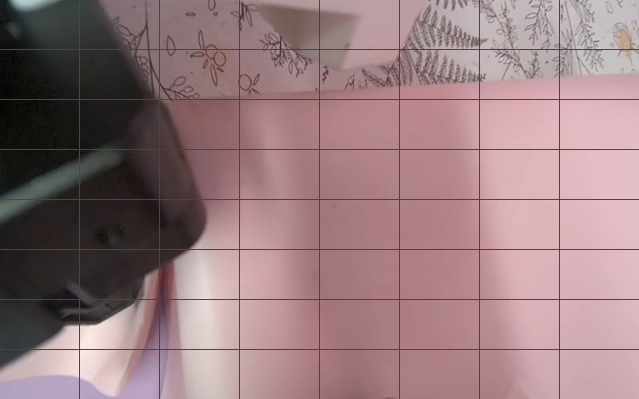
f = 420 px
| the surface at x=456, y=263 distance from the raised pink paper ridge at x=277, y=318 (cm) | 5.5 |
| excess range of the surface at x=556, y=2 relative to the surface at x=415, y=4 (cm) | 16.3 |
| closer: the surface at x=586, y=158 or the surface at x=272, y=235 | surface at x=272, y=235 |
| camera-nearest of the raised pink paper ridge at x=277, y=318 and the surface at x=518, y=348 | raised pink paper ridge at x=277, y=318 |
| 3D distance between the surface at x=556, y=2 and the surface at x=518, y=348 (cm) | 21.5 |
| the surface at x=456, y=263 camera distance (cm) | 12.1 |
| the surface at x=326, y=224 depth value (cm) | 10.4 |
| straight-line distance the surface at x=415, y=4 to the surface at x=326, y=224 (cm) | 5.1 |
